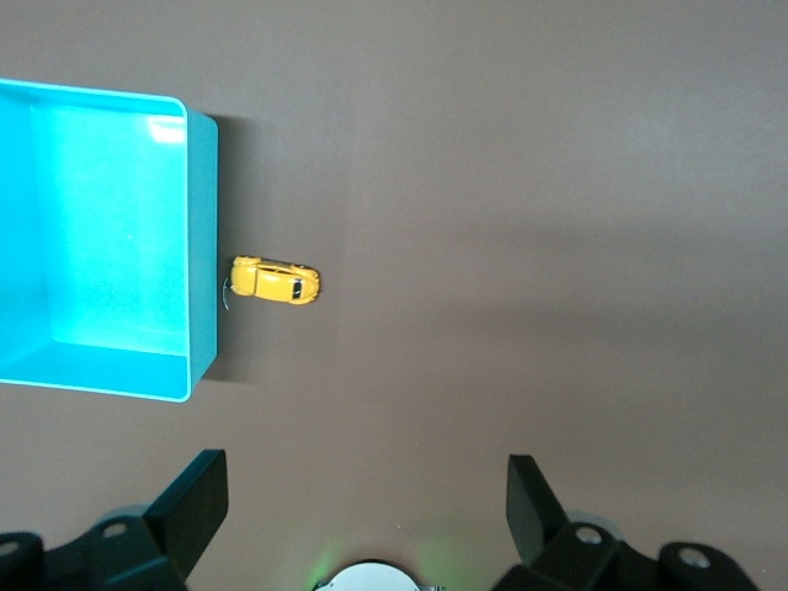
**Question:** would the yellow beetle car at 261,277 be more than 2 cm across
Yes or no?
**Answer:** Yes

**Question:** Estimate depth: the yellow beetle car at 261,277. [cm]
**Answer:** 56.7 cm

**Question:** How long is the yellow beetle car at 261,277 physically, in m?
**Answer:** 0.108 m

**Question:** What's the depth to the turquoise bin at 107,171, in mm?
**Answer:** 573 mm

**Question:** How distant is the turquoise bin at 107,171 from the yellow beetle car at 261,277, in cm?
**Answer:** 22.9 cm

